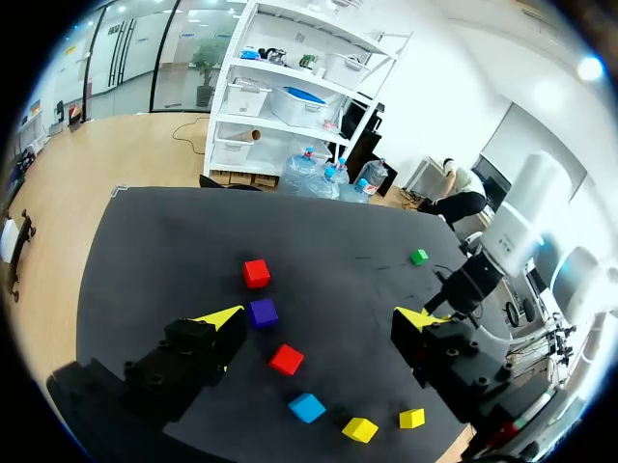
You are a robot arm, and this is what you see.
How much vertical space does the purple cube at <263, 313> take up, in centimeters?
2.9 centimetres
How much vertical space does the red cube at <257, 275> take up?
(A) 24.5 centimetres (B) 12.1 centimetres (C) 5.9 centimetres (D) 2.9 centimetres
(D)
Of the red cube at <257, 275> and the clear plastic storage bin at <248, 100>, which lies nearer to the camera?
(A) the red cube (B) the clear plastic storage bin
(A)
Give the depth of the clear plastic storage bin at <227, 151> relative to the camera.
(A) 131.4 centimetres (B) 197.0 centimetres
(A)
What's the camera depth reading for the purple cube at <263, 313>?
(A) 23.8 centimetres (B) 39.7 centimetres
(A)
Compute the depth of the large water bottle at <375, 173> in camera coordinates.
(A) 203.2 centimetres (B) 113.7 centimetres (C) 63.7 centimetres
(A)
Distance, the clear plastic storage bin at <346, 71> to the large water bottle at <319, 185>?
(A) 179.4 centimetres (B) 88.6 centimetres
(B)
